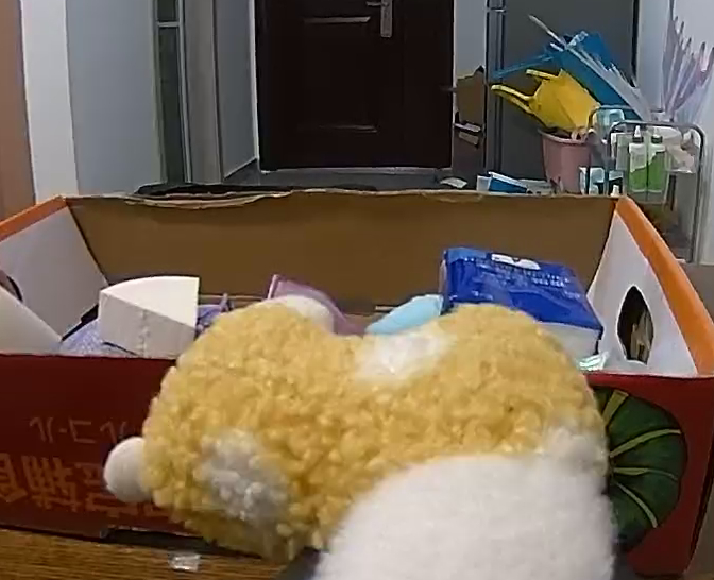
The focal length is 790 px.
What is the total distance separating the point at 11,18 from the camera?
0.526 m

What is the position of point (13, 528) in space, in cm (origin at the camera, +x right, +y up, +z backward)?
(-12.8, -8.3, -26.1)

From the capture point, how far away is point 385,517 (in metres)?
0.120

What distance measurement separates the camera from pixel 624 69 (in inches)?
109.95

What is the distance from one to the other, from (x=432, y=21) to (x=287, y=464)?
15.586 ft

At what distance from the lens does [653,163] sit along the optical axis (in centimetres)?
178.7

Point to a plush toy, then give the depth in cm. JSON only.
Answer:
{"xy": [447, 514], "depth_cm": 11.6}

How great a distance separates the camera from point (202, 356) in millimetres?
163

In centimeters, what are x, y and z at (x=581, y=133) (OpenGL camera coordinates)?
(68.9, 50.0, -237.6)

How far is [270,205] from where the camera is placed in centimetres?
44.2

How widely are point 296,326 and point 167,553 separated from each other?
0.126 m

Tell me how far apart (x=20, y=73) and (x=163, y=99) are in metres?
3.274

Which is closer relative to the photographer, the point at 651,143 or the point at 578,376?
the point at 578,376

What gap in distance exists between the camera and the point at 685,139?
182.8cm

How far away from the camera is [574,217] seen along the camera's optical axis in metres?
0.412

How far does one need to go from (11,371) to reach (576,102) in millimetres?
2450

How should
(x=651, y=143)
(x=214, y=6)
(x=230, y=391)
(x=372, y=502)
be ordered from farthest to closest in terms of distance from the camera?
(x=214, y=6) → (x=651, y=143) → (x=230, y=391) → (x=372, y=502)

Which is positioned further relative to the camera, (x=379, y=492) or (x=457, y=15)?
(x=457, y=15)
